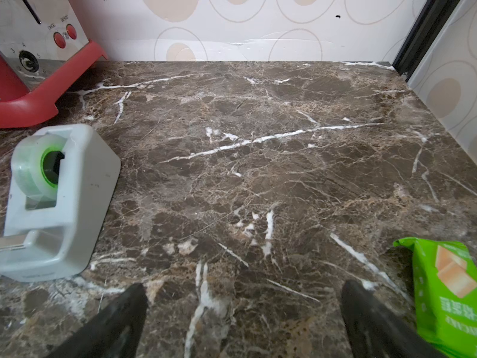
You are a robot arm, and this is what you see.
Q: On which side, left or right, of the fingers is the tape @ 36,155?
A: The tape @ 36,155? left.
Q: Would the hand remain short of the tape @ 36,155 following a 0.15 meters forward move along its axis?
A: no
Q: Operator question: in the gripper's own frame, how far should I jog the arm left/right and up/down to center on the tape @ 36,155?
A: The gripper should go 0.153 meters left and 0.036 meters up.
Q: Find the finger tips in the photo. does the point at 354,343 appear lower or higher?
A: The point at 354,343 is lower in the photo.
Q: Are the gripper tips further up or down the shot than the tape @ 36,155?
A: The gripper tips are further down in the shot.
